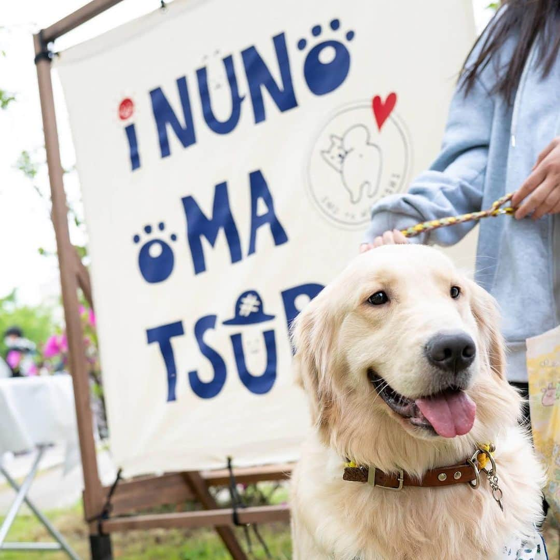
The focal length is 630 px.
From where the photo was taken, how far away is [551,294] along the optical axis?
5.21ft

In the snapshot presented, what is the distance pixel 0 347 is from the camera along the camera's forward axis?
26734 millimetres

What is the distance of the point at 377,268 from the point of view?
4.88 feet

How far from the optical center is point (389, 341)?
55.0 inches

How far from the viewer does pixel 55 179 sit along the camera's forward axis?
3066 mm

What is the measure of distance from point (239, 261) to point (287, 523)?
2.48 metres

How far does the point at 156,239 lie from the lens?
116 inches

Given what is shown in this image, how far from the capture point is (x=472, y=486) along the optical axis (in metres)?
1.43

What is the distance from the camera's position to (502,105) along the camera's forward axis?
175 centimetres

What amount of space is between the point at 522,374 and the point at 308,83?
1.50 meters

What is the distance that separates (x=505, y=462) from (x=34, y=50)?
2.86 meters

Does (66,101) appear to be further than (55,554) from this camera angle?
No

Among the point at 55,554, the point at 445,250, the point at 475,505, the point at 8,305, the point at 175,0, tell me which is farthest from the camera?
the point at 8,305

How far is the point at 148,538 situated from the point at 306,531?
11.0ft

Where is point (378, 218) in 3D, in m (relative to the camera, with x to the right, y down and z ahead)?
(0.28, -0.18, 1.81)

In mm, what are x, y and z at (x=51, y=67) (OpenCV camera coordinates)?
(-1145, -1062, 3131)

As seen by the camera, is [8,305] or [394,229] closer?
[394,229]

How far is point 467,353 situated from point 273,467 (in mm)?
2427

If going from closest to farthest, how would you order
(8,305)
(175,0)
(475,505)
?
1. (475,505)
2. (175,0)
3. (8,305)

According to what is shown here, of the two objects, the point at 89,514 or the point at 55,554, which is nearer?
the point at 89,514

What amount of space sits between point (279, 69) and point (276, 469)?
2.05 metres

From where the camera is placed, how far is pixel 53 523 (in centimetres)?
527

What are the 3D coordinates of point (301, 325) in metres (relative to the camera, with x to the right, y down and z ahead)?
(0.06, 0.12, 1.70)
